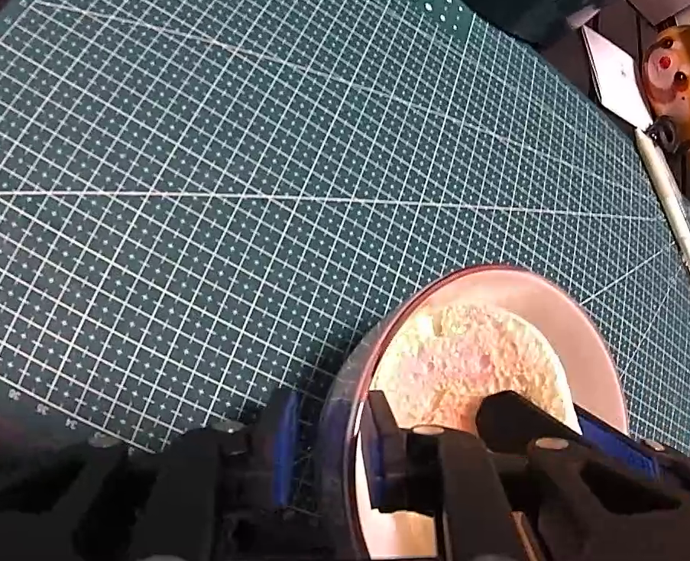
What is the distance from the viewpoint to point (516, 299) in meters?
0.170

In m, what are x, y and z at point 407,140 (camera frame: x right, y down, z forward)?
(0.028, -0.063, 0.248)

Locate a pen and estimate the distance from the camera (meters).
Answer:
(679, 216), 0.348 meters

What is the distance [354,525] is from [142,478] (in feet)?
0.195

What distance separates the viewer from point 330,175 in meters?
0.223

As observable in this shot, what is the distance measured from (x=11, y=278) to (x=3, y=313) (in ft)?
0.038

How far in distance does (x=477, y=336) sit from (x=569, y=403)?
0.040 meters

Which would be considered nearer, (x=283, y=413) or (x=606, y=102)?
(x=283, y=413)

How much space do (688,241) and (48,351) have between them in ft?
1.271

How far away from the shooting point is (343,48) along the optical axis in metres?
0.242

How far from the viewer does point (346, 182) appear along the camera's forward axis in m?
0.226

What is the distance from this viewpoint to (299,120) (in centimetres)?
22.1

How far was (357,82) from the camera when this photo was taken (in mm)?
241

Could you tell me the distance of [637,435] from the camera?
0.285 metres

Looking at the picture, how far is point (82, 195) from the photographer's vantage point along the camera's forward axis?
17.3cm

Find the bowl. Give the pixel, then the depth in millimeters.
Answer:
[587, 331], 177 millimeters

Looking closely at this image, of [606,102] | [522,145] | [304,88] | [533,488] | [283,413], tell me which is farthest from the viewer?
[606,102]

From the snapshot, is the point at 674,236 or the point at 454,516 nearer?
the point at 454,516

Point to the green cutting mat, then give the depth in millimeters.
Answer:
[213, 140], 201 millimeters

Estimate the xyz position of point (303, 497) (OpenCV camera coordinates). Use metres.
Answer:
(-0.014, 0.074, 0.184)
